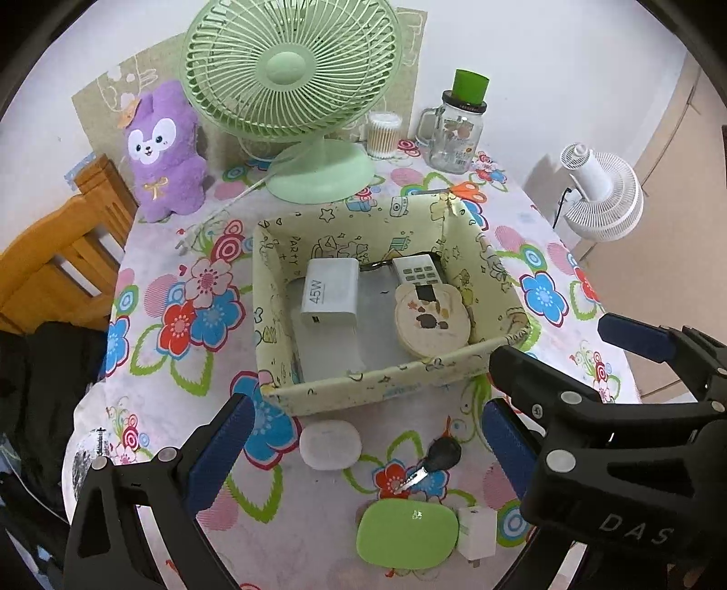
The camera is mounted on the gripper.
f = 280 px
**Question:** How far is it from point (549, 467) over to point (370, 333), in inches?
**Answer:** It comes to 9.3 inches.

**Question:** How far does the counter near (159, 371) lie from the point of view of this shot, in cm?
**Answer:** Its depth is about 24.7 centimeters.

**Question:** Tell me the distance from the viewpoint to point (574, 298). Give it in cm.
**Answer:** It's about 32.1 centimeters away.

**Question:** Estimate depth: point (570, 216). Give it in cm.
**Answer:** Depth: 58.4 centimeters.

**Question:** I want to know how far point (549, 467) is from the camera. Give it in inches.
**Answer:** Roughly 1.7 inches from the viewpoint.

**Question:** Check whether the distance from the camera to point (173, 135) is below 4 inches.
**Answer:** no

